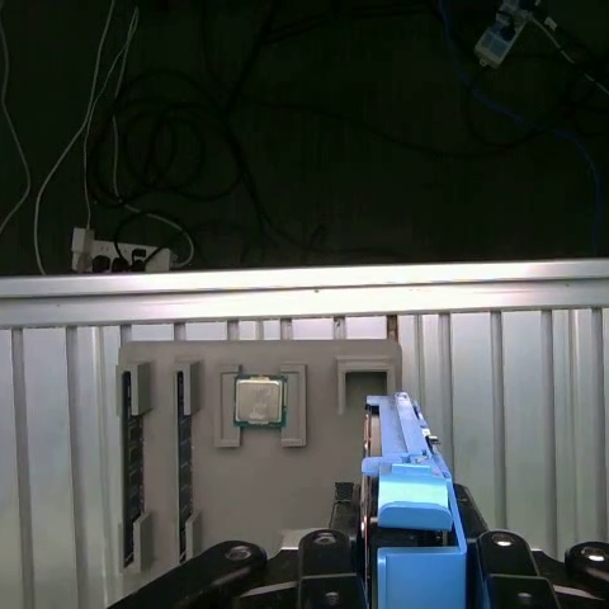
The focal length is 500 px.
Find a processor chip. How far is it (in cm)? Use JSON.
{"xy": [258, 393], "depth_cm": 35.7}
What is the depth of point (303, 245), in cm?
120.7
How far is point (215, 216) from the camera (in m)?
1.199
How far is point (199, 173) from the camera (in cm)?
119.5
